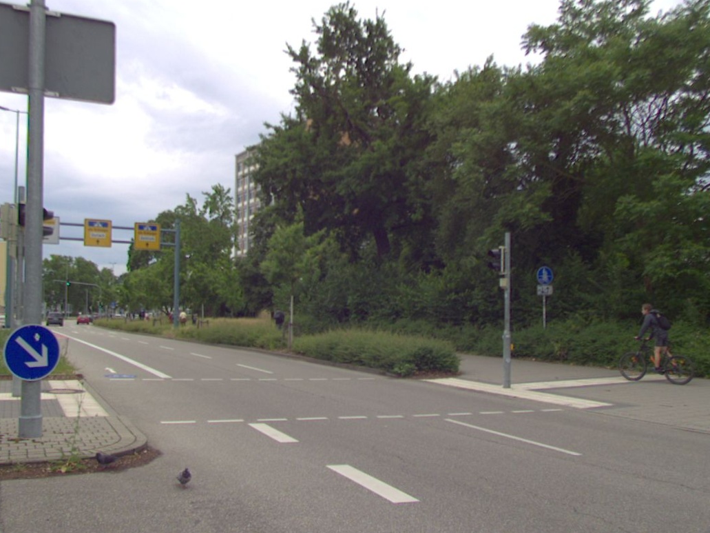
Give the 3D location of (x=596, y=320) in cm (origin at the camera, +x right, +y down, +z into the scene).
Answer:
(752, 167, 2213)

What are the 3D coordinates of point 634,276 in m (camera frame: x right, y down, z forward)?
(9.18, 0.35, 23.47)

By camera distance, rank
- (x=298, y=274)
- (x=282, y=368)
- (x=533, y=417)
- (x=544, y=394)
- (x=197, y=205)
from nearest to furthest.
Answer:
(x=533, y=417), (x=544, y=394), (x=282, y=368), (x=298, y=274), (x=197, y=205)

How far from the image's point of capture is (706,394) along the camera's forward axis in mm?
14703

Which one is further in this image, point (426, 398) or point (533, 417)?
point (426, 398)

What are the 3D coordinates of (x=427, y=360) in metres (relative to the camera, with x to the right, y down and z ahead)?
(1.95, 2.46, 18.71)

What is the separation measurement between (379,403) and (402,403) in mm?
581

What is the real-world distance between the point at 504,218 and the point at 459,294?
5.21m

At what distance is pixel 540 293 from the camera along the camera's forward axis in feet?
77.9

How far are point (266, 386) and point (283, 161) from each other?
23567 mm

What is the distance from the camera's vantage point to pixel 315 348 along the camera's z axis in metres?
23.3

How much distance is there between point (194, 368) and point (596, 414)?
36.9 feet

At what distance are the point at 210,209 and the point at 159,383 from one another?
2509 inches

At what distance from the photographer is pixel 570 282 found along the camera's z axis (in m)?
23.9

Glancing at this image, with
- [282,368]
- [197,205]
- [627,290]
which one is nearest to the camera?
[282,368]

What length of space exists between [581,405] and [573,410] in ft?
2.54

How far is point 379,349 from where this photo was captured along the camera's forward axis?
19.7 m

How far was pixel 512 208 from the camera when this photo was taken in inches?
950

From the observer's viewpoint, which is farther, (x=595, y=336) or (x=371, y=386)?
(x=595, y=336)

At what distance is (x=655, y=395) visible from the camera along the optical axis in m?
14.9

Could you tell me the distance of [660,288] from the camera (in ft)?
74.2

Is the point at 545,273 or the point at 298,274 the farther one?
the point at 298,274

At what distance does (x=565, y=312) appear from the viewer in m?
24.4
